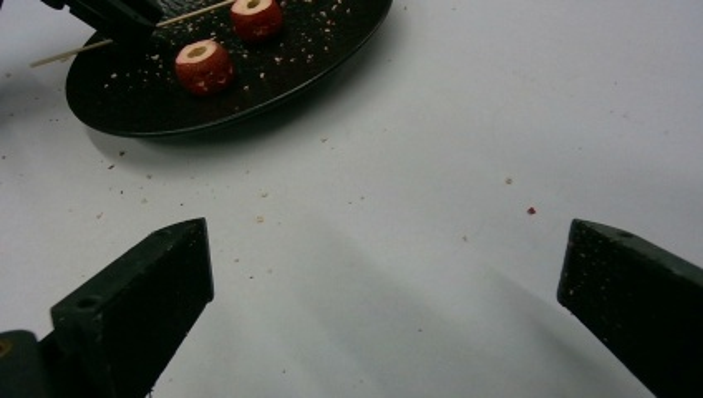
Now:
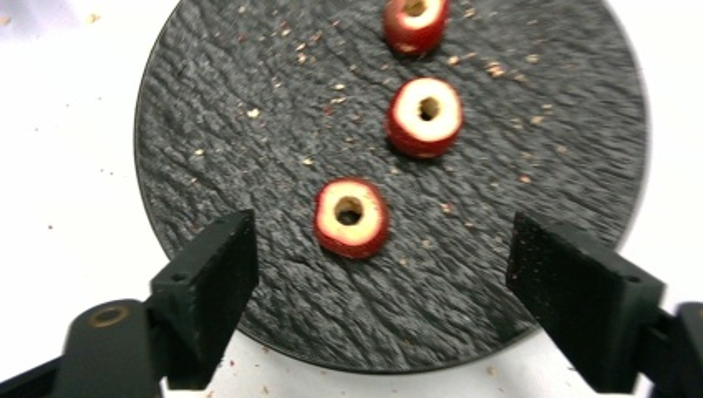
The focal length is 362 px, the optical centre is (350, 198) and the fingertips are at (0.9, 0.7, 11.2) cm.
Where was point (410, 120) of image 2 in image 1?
[241, 9]
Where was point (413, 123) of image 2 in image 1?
[243, 10]
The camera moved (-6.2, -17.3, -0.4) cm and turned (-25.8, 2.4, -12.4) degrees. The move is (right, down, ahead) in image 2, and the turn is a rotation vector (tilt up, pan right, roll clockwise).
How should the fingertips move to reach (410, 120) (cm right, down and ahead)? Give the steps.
Same point in image 1: (241, 9)
Lens distortion: small
With the camera's turn undone = (241, 9) rotated by (25.8, -2.4, 12.4) degrees = (254, -333)
Disparity in y = -333 - 120 = -453 px
Pixels from centre = -333 - 198 = -531 px
Depth = (focal length · move down - pixels from centre · move ahead) / disparity = (362 · (-17.3) - (-531) · (-0.4)) / (-453) = (-6262.6 - 212.4) / (-453) = -6475 / (-453) = 14.3 cm
Right of the camera = (x - centre x) · depth / focal length = (410 - 350) · 14.3 / 362 = 2.4 cm
Down from the camera = (y - centre y) · depth / focal length = (120 - 198) · 14.3 / 362 = -3.1 cm
Offset = (right, down, depth) - fingertips = (2.4, -3.1, 14.3) - (0.9, 0.7, 11.2) = (1.5, -3.8, 3.1) cm
Would the fingertips close on that exact spot? no
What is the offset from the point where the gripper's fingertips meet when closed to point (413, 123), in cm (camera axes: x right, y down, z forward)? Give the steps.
Same point in image 1: (243, 10)
Lens distortion: small
With the camera's turn undone = (243, 10) rotated by (25.8, -2.4, 12.4) degrees = (256, -330)
Disparity in y = -330 - 123 = -453 px
Pixels from centre = -330 - 198 = -528 px
Depth = (focal length · move down - pixels from centre · move ahead) / disparity = (362 · (-17.3) - (-528) · (-0.4)) / (-453) = (-6262.6 - 211.2) / (-453) = -6473.8 / (-453) = 14.3 cm
Right of the camera = (x - centre x) · depth / focal length = (413 - 350) · 14.3 / 362 = 2.5 cm
Down from the camera = (y - centre y) · depth / focal length = (123 - 198) · 14.3 / 362 = -3.0 cm
Offset = (right, down, depth) - fingertips = (2.5, -3.0, 14.3) - (0.9, 0.7, 11.2) = (1.6, -3.7, 3.1) cm
Would the fingertips close on that exact spot? no
